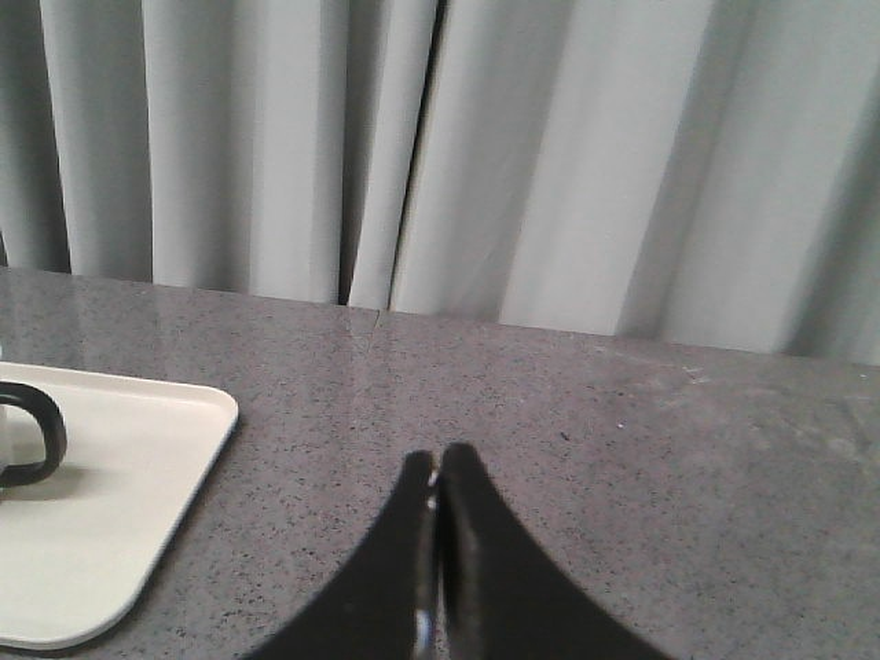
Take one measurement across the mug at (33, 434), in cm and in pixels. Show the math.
True size ≈ 5.8 cm
Endpoints: (33, 387), (33, 483)
Size in the image = 483 - 387 = 96 px
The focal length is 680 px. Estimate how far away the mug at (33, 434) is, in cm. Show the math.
Depth = focal length * true size / size in the image = 680 * 5.8 / 96 = 41.1 cm
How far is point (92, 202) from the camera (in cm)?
67.2
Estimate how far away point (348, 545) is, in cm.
39.6
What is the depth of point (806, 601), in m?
0.40
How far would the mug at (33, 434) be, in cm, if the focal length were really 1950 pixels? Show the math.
Depth = focal length * true size / size in the image = 1950 * 5.8 / 96 = 117.8 cm
